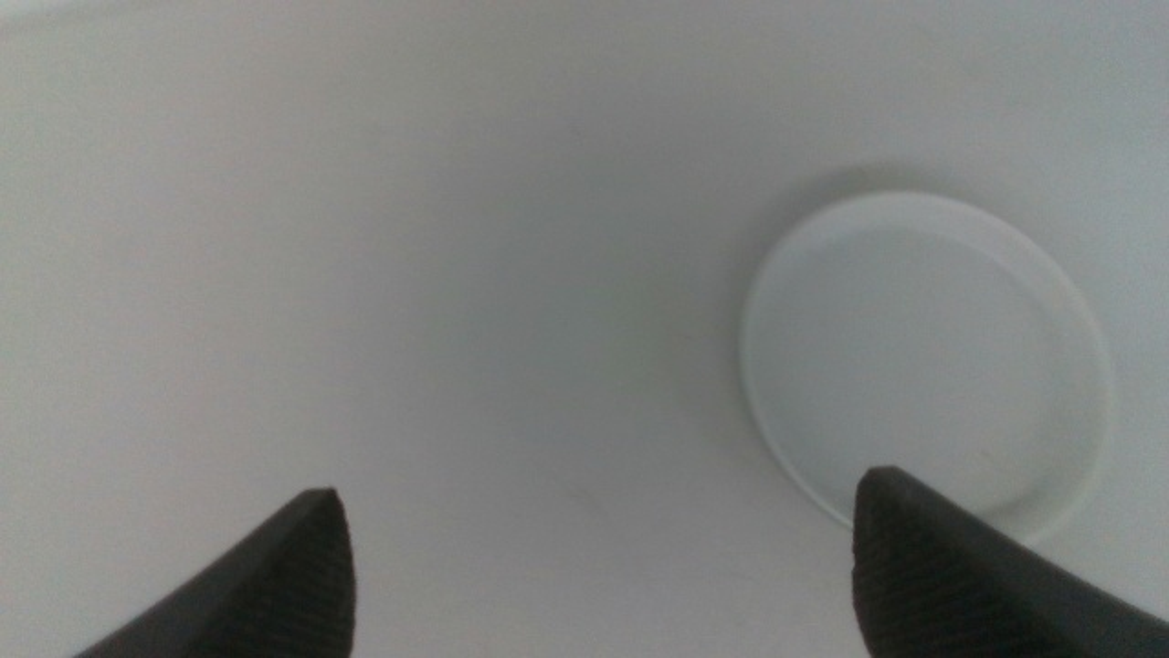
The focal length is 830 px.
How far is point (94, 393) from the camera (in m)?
0.413
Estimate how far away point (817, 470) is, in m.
0.428
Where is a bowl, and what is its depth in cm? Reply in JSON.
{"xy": [928, 357], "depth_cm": 45.7}
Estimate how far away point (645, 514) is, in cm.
41.1
